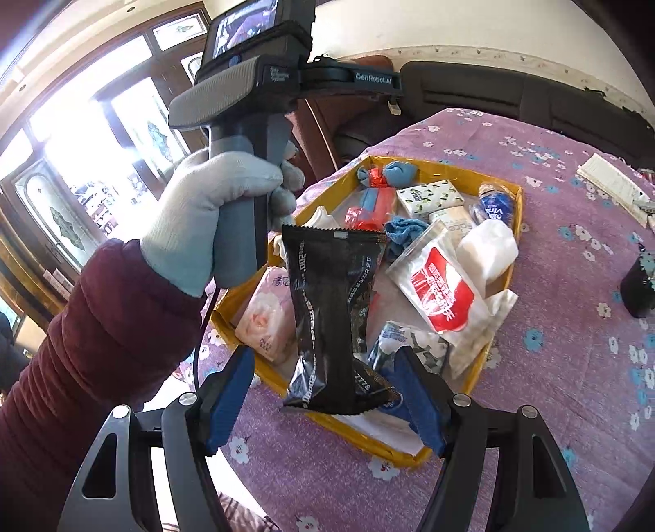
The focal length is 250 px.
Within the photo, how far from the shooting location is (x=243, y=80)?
0.273 ft

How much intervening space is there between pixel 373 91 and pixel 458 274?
0.14 metres

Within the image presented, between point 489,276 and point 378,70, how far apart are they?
0.17m

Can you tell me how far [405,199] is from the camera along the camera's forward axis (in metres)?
0.28

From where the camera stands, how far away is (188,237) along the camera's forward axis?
0.12 meters

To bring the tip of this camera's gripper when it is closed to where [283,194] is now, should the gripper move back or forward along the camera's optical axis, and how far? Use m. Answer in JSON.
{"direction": "forward", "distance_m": 0.022}

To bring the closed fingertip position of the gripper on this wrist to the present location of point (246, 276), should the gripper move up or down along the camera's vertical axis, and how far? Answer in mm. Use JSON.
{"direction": "up", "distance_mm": 40}

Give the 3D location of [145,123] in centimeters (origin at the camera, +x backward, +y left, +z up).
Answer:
(-186.8, 200.4, 179.4)

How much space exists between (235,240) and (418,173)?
0.936 ft

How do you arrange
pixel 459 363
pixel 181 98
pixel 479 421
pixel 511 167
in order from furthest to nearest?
pixel 511 167, pixel 459 363, pixel 181 98, pixel 479 421

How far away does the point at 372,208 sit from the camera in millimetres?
293

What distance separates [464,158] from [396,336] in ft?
1.23

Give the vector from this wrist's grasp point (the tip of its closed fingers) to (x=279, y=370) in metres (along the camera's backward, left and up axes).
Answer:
(-0.079, 0.039, -0.039)

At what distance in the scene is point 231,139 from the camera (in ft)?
0.37

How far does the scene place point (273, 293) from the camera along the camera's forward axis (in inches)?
8.79

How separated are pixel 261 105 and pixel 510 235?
8.46 inches

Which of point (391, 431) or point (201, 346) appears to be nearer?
point (391, 431)

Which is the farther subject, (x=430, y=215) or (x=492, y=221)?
(x=430, y=215)

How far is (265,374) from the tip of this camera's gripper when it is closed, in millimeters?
76

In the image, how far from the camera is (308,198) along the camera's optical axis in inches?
14.79

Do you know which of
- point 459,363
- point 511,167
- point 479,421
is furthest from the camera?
point 511,167

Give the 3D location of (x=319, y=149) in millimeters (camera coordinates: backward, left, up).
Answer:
(-1247, 19, 736)

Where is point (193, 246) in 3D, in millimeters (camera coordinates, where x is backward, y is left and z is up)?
(-126, 72, 20)

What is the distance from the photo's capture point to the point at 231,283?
0.483 feet

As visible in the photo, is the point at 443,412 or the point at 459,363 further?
the point at 459,363

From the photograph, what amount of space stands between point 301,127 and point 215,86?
128.3cm

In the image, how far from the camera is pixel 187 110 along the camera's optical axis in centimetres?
10.4
